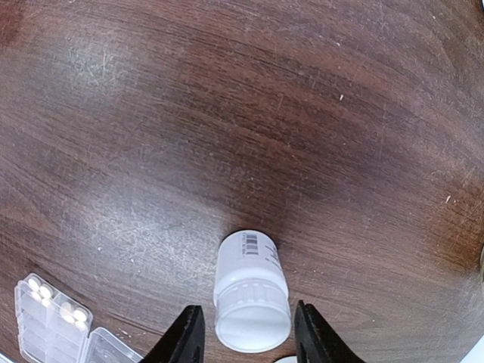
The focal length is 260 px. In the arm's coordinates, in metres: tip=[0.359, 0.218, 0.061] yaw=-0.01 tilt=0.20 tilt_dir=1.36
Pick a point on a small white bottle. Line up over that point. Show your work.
Small white bottle: pixel (252, 315)
Going straight down, the gripper lands at: (249, 317)
Error right in the picture ≈ 0.001 m
Error up in the picture ≈ 0.006 m
Picture right, in the arm's axes = (cos(yaw), sin(yaw)) = (cos(-0.01), sin(-0.01)) = (1.000, -0.010)
Picture up, in the arm's axes = (-sin(yaw), cos(yaw)) = (0.010, 1.000)
Move = error right · picture right + error up · picture up = 0.001 · (1.000, -0.010) + 0.006 · (0.010, 1.000) = (0.001, 0.006) m
Goal = tip + move = (0.359, 0.218) + (0.001, 0.006) = (0.360, 0.224) m
Distance to move = √(0.001² + 0.006²) = 0.006 m
Lined up before the move (within 0.02 m)? 0.006 < 0.02, so yes
